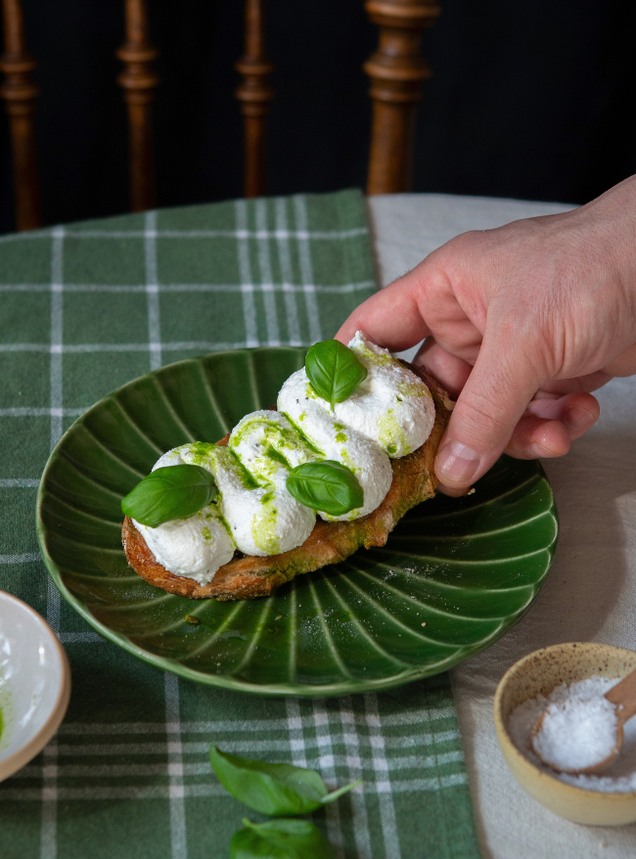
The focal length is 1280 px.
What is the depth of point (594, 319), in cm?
53.2
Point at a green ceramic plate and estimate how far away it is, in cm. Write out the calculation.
Pixel: (315, 610)
Edge pixels: (41, 493), (526, 607)
Apparent span = √((526 − 41)² + (607 − 493)²) = 498 px
Actual span ≈ 20.4 cm
Depth = focal length × actual span / apparent span = 1280 × 20.4 / 498 = 52.4 cm
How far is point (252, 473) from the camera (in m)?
0.521
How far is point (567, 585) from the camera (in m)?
0.547
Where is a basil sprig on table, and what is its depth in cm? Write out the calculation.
Pixel: (272, 785)
Edge pixels: (213, 767), (337, 798)
Apparent span = √((337 − 213)² + (798 − 767)²) = 128 px
Actual span ≈ 4.4 cm
Depth = focal length × actual span / apparent span = 1280 × 4.4 / 128 = 44.0 cm
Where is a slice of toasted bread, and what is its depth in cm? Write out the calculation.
Pixel: (322, 534)
Edge pixels: (166, 590), (433, 470)
Apparent span = √((433 − 166)² + (590 − 470)²) = 293 px
Actual span ≈ 12.1 cm
Depth = focal length × actual span / apparent span = 1280 × 12.1 / 293 = 52.9 cm
